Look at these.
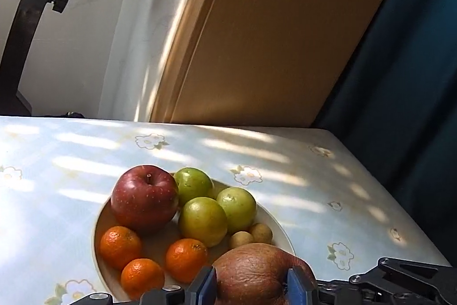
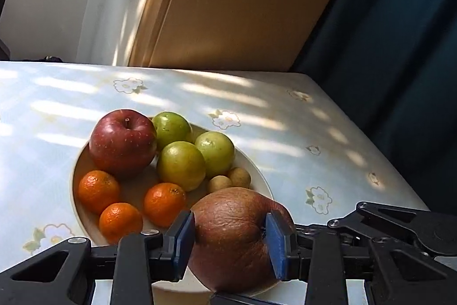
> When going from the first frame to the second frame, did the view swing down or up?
down
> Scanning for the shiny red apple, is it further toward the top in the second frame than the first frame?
yes
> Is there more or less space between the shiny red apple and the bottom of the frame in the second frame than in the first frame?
more
